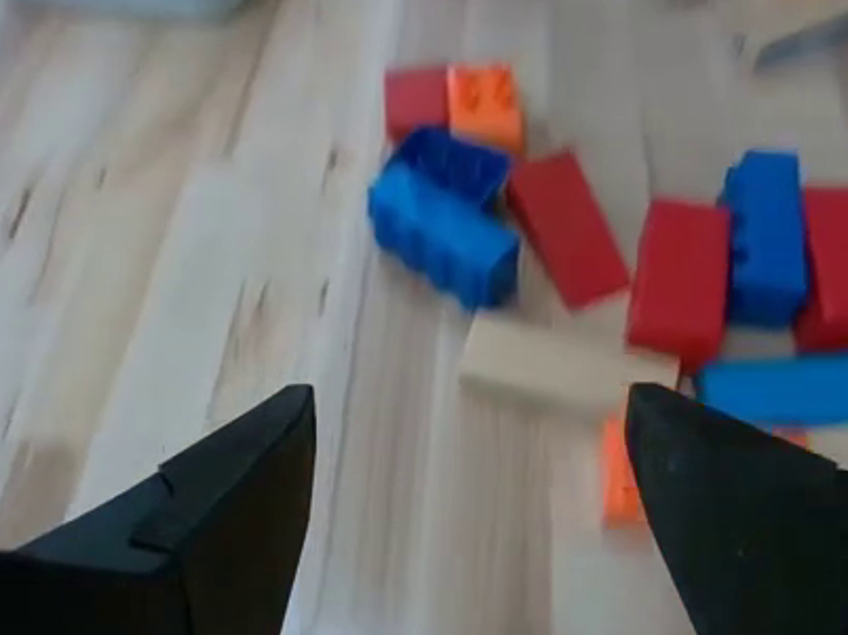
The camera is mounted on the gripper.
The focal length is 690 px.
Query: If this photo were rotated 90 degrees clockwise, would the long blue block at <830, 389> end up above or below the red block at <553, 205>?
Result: below
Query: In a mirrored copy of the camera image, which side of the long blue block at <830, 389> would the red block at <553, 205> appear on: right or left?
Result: right
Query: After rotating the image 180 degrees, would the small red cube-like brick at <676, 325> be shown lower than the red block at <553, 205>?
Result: no
